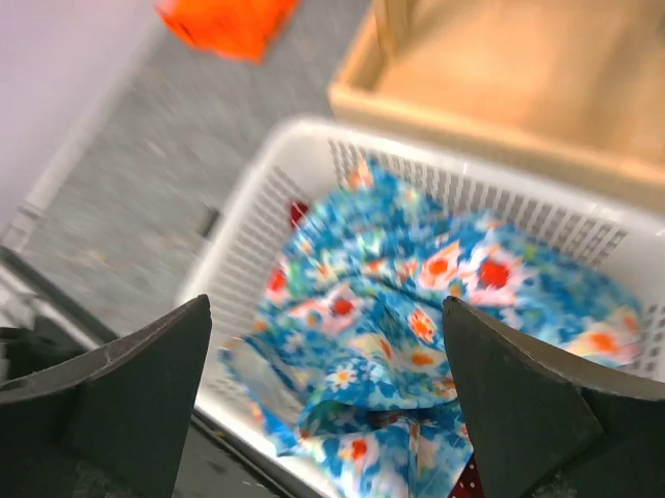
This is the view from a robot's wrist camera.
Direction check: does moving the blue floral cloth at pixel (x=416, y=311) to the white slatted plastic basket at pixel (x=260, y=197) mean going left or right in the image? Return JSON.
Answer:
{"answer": "left"}
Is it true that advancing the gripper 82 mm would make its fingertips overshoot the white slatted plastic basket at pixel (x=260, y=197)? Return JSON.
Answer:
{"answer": false}
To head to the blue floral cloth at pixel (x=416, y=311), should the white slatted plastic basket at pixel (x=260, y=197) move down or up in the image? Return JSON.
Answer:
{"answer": "down"}
